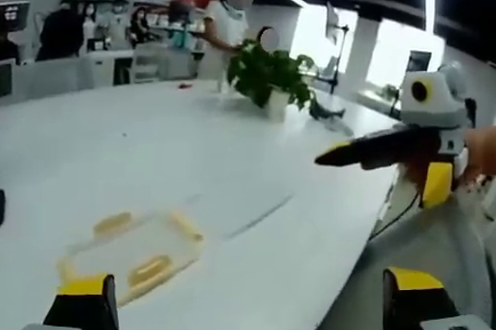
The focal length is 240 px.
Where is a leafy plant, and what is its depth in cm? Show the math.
Position in the image: (258, 71)
Edges: (230, 65), (309, 89)
Size in pixels = √((309 − 230)² + (89 − 65)²) = 83 px
Physical size ≈ 31.6 cm
Depth = focal length × physical size / size in pixels = 240 × 31.6 / 83 = 91.4 cm
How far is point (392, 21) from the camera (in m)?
4.087
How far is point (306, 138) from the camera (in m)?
0.808
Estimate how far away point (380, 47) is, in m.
4.441
